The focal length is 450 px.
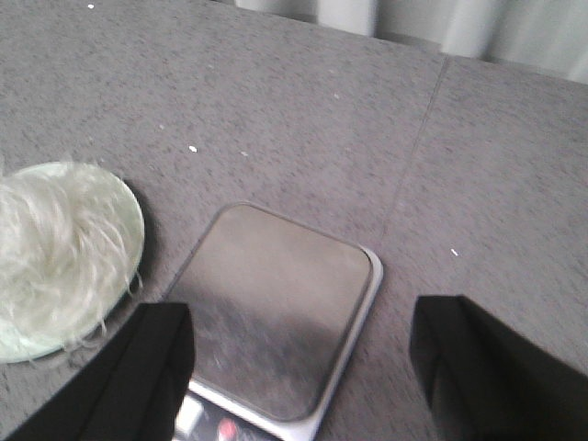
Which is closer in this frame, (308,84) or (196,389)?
(196,389)

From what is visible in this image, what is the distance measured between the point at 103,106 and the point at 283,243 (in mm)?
278

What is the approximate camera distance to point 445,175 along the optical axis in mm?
432

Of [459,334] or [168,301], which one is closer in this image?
[459,334]

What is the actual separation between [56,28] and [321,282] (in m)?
0.477

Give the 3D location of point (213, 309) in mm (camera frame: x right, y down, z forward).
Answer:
(-58, 74, 340)

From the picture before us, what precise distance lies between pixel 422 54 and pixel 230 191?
0.271m

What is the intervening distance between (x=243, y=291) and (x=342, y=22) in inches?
14.15

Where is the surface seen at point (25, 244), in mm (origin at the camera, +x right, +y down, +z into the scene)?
(-194, 26, 333)

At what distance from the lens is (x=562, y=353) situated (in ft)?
1.139

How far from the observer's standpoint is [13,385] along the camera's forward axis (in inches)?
13.94

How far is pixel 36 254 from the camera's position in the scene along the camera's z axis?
334mm

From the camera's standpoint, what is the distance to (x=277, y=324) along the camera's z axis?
0.332 meters

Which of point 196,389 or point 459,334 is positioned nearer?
point 459,334

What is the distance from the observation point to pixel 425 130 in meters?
0.460

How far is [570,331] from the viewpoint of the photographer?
1.165 ft

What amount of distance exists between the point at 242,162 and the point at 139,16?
0.883 ft

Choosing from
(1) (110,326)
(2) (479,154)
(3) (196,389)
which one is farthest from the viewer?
(2) (479,154)

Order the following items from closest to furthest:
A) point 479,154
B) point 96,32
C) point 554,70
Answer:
point 479,154 → point 554,70 → point 96,32

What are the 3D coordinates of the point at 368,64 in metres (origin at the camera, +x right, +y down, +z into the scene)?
(0.087, -0.163, 0.510)

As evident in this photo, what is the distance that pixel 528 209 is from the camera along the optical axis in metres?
0.410

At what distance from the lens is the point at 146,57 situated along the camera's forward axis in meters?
0.534

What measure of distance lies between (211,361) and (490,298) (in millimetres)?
227
